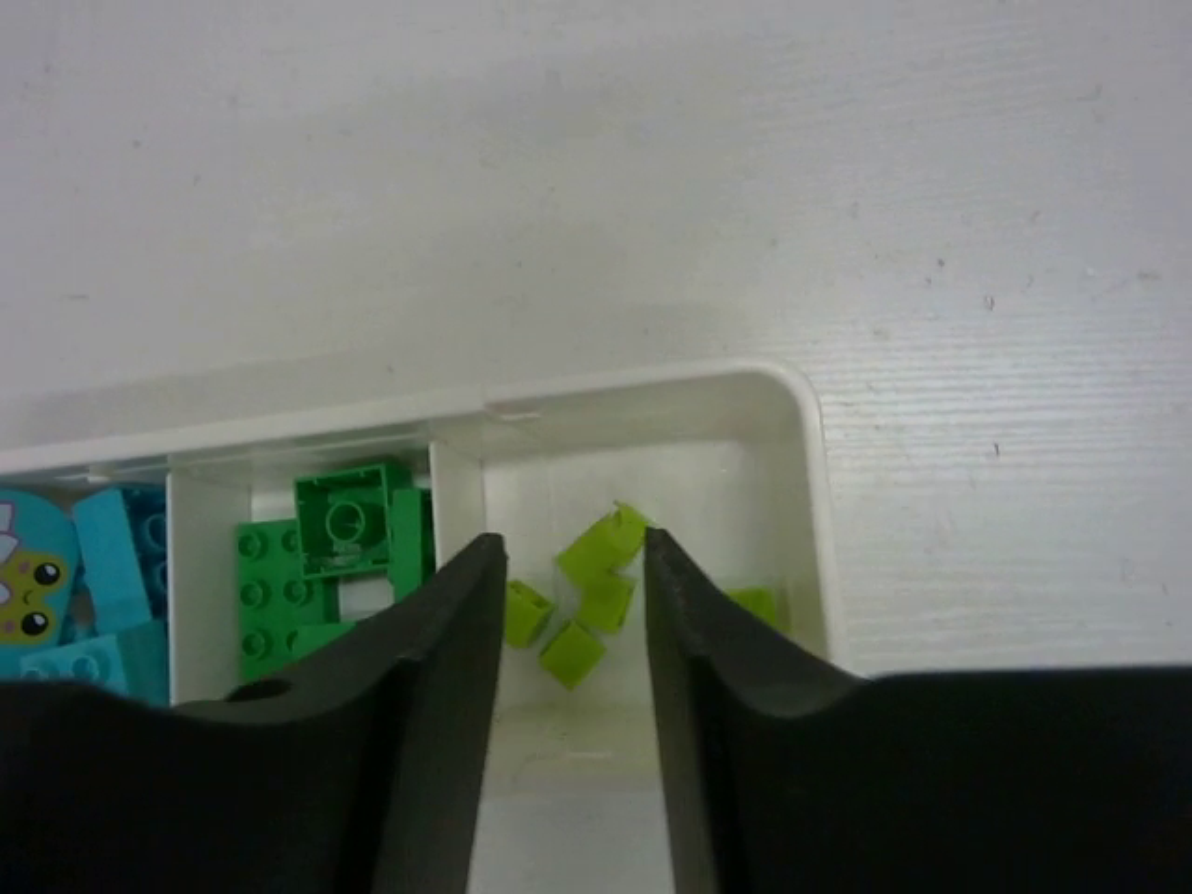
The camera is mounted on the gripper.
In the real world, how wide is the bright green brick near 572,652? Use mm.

14 mm.

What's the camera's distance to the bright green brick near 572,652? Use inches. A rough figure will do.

9 in.

